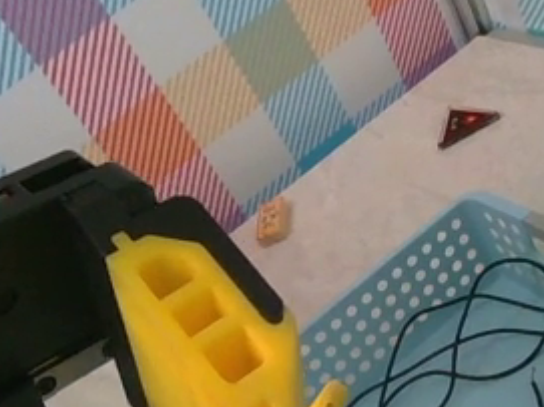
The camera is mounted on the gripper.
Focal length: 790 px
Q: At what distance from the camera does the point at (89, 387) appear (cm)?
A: Somewhere near 78.7 centimeters.
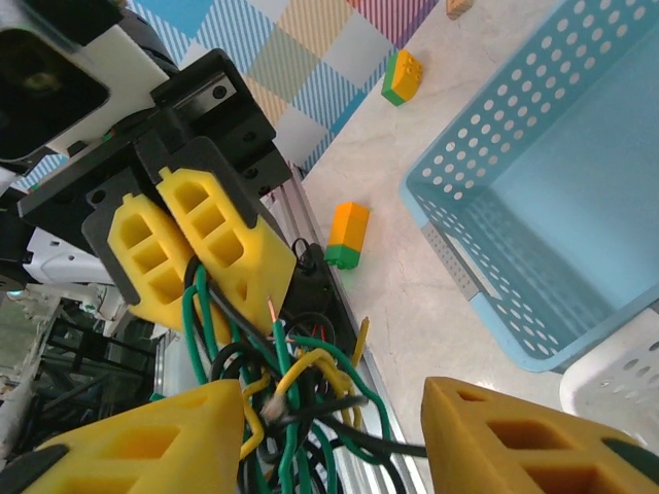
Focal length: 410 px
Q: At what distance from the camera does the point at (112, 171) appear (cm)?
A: Somewhere near 15.4 centimeters.
